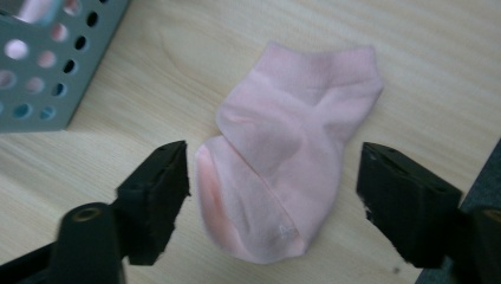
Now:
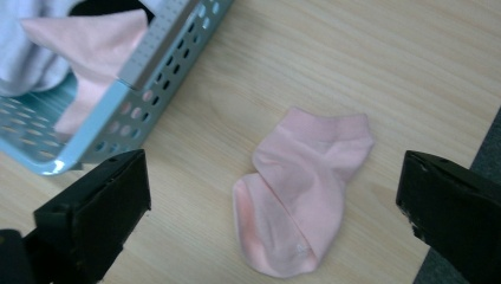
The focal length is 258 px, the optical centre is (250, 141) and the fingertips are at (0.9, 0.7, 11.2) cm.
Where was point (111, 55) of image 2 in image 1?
out of view
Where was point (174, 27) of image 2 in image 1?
out of view
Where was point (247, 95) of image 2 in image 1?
[210, 30]
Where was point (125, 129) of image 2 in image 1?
[35, 83]
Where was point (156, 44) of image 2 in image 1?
out of view
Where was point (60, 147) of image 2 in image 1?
out of view
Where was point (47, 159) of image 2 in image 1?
out of view
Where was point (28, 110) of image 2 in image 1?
out of view
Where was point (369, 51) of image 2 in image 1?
out of view
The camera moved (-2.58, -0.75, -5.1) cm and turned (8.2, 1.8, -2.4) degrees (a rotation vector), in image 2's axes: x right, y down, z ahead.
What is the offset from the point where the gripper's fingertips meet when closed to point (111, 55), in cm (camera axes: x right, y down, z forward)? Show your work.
In image 1: out of view, so can't triangulate
Depth ≈ 19.0 cm
Right of the camera = (x − centre x) × depth / focal length = (111 − 250) × 19.0 / 258 = -10.2 cm
Down from the camera = (y − centre y) × depth / focal length = (55 − 141) × 19.0 / 258 = -6.3 cm
From the fingertips = (right, down, depth) − fingertips = (-10.2, -6.3, 19.0) − (0.9, 0.7, 11.2) = (-11.1, -7.0, 7.8) cm
Would closing now pinch that exact spot? no
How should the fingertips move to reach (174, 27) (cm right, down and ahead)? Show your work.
In image 1: out of view, so can't triangulate
Depth ≈ 14.6 cm
Right of the camera = (x − centre x) × depth / focal length = (174 − 250) × 14.6 / 258 = -4.3 cm
Down from the camera = (y − centre y) × depth / focal length = (27 − 141) × 14.6 / 258 = -6.5 cm
From the fingertips = (right, down, depth) − fingertips = (-4.3, -6.5, 14.6) − (0.9, 0.7, 11.2) = (-5.2, -7.2, 3.4) cm
Would closing now pinch that exact spot? no
